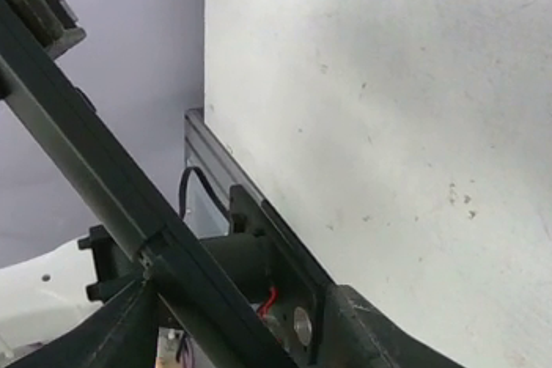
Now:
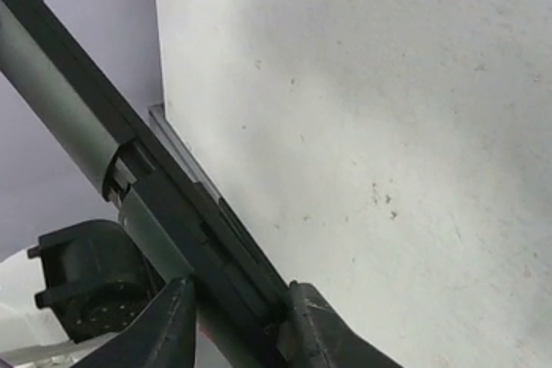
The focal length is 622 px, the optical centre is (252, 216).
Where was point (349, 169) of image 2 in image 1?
[424, 170]
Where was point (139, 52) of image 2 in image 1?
[180, 56]
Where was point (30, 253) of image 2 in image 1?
[81, 244]
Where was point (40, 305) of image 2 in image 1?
[91, 298]
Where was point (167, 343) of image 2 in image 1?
on the gripper
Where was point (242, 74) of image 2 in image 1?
[304, 79]
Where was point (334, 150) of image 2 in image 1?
[407, 152]
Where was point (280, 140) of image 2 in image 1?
[343, 143]
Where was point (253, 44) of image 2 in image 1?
[320, 50]
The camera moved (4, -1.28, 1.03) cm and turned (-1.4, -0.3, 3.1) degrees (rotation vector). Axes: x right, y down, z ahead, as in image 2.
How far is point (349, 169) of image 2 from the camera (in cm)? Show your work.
In image 1: (424, 170)
Lens distortion: small
Without the rotation = (424, 170) rotated by (1.4, 0.3, -3.1) degrees = (425, 145)
Shift in x = 425 - 349 = 76 px
Pixels from centre = 425 - 252 = 173 px
Depth = (focal length * move right - pixels from centre * move ahead) / shift = (622 * 4 - 173 * 1.03) / 76 = (2488 - 178.19) / 76 = 2309.81 / 76 = 30.4 cm
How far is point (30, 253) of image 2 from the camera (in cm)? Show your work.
In image 1: (81, 244)
Lens distortion: small
Without the rotation = (81, 244) rotated by (1.4, 0.3, -3.1) degrees = (86, 238)
Shift in x = 86 - 30 = 56 px
Pixels from centre = 86 - 252 = -166 px
Depth = (focal length * move right - pixels from centre * move ahead) / shift = (622 * 4 - (-166) * 1.03) / 56 = (2488 - (-170.98)) / 56 = 2658.98 / 56 = 47.5 cm
